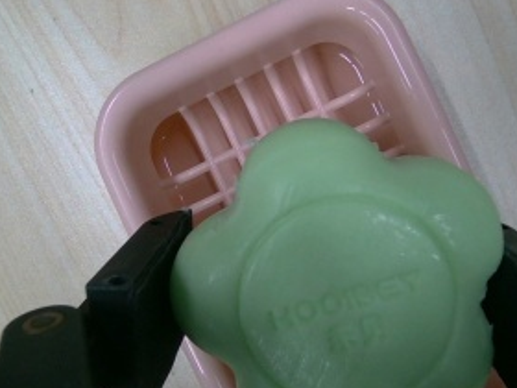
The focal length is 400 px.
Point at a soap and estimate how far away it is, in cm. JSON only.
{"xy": [329, 276], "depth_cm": 6.5}
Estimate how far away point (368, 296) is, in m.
0.065
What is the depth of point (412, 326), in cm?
6.6
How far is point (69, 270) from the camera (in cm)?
14.0
